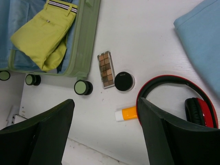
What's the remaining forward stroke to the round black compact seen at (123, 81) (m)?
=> About 0.197 meters along the axis.
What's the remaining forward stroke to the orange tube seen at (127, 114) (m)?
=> About 0.114 meters along the axis.
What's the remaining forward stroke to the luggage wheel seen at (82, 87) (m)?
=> About 0.215 meters along the axis.
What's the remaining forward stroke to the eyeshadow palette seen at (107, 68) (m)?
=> About 0.271 meters along the axis.
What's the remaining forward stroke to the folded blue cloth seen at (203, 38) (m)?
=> About 0.213 meters along the axis.
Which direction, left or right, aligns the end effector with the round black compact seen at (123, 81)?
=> Confirmed: right.
